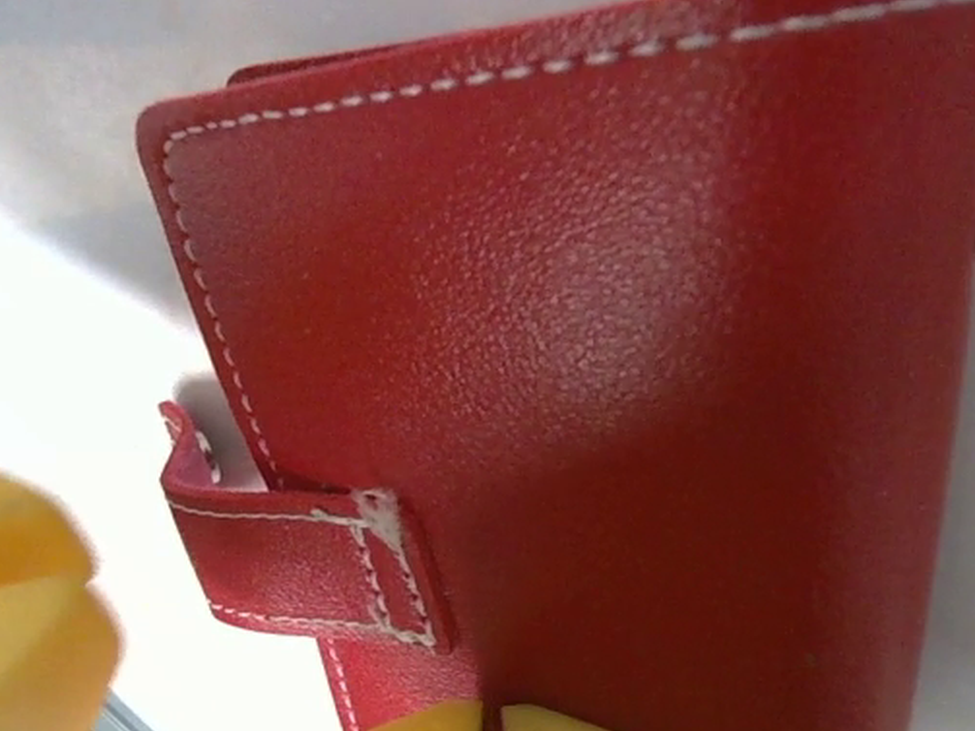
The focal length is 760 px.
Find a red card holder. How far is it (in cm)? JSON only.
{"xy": [582, 303], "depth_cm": 6.1}
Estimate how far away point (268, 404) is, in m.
0.082
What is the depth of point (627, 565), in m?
0.071
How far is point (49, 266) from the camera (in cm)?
14.4
